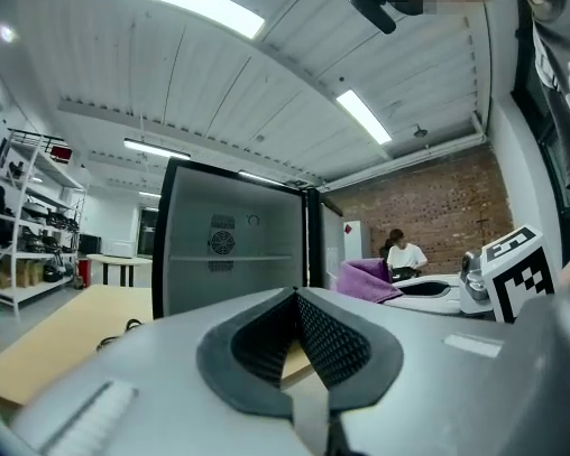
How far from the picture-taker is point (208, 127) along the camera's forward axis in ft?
7.440

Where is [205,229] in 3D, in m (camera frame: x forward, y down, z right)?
(0.552, 0.007, -0.268)

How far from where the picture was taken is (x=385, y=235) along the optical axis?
304.6cm

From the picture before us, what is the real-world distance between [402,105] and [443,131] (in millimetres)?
1167

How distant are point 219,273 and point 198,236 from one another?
0.145 m

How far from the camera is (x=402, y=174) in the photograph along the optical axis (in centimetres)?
276.0

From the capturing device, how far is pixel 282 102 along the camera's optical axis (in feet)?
5.988

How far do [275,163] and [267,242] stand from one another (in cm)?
317.2

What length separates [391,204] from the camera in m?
2.959

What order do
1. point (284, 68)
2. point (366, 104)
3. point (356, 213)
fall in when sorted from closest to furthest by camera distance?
point (284, 68)
point (366, 104)
point (356, 213)

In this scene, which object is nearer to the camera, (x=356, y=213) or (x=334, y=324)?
(x=334, y=324)

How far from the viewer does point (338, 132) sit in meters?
2.401

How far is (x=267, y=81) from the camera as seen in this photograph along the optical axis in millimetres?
1494

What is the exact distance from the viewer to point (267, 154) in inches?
124.10

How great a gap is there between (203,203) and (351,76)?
203.2 centimetres

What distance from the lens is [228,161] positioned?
320.8 cm

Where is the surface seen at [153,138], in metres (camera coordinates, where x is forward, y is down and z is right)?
(2.149, -1.393, -2.186)

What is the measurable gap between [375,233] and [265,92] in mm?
3164

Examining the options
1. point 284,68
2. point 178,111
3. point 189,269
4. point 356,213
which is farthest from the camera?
point 356,213

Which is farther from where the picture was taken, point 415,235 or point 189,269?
point 415,235

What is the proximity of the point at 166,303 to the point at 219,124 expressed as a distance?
2710 millimetres

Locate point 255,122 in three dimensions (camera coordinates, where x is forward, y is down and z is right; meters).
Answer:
(2.223, -1.567, -0.466)
